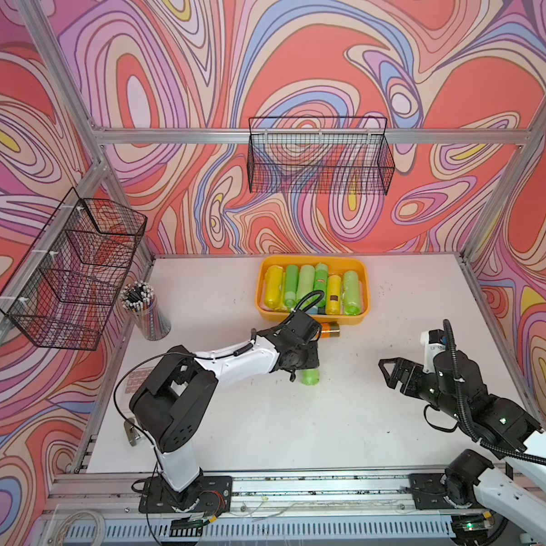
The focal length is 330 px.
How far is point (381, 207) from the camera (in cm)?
112.0
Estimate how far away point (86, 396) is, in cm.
89.5
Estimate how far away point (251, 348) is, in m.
0.594
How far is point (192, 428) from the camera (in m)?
0.485
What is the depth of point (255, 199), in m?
1.086
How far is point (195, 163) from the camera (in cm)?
98.7
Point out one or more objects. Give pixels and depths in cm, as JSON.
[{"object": "green yellow trash bag roll", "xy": [333, 303], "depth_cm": 99.0}, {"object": "yellow trash bag roll", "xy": [273, 282], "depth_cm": 104.2}, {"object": "aluminium base rail", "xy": [325, 497], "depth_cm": 75.8}, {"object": "cup of pens", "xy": [139, 300], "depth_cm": 87.1}]
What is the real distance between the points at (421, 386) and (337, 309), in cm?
36.9
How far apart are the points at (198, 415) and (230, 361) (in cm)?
9.6
